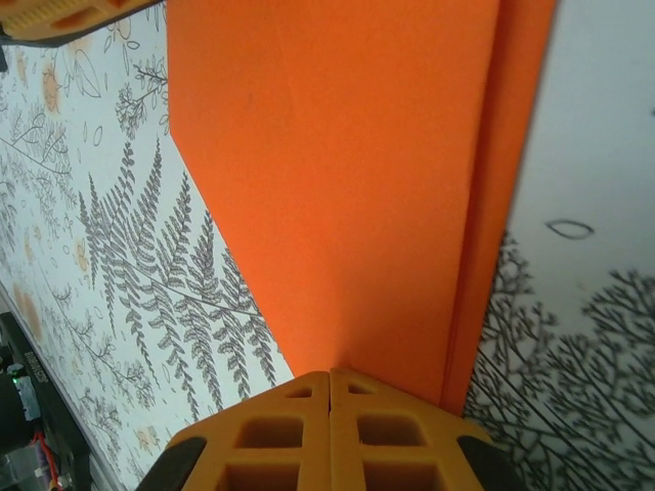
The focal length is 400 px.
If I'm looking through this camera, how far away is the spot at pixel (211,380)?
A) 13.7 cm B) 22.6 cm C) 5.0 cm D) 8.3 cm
A
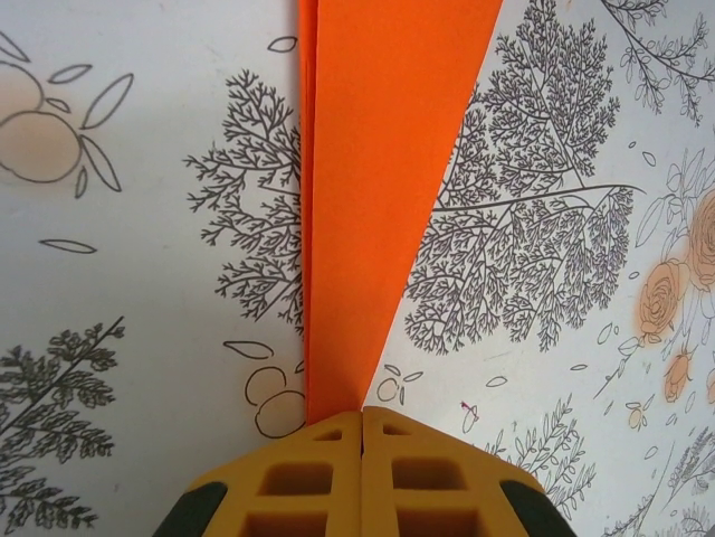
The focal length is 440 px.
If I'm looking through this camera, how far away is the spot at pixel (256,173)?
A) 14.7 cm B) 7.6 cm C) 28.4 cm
B
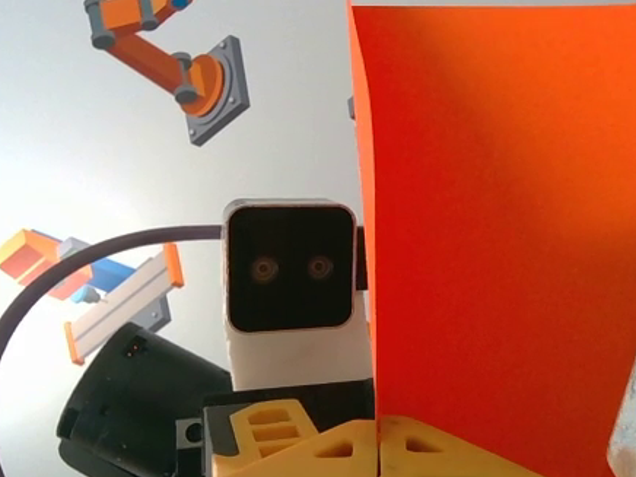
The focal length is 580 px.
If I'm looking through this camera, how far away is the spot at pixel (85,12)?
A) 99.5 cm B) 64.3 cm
B
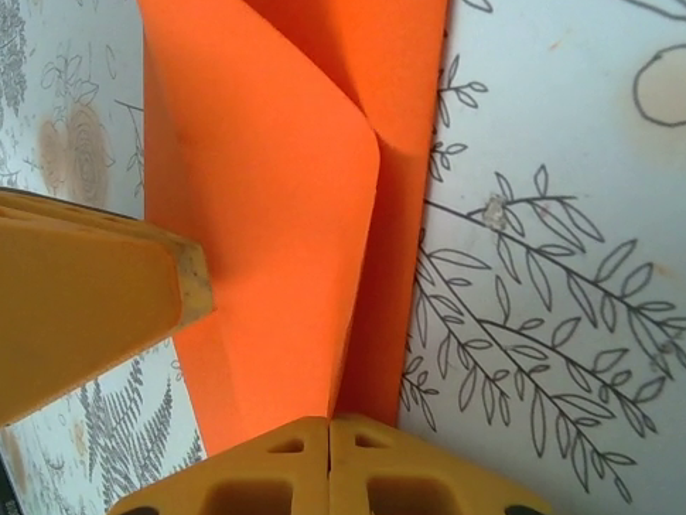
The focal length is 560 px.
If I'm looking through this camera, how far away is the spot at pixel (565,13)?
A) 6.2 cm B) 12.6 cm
A
